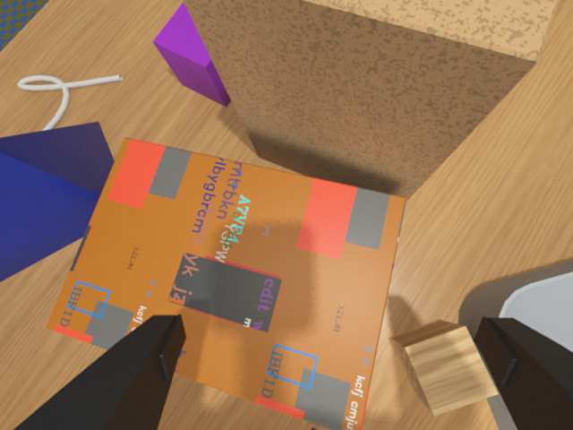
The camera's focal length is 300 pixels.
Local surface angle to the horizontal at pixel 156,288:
0 deg
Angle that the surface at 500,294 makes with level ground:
90 deg
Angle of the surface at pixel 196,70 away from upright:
0 deg
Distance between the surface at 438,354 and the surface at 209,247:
5.0 in
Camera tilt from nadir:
15 deg
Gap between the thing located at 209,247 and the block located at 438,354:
0.7 in
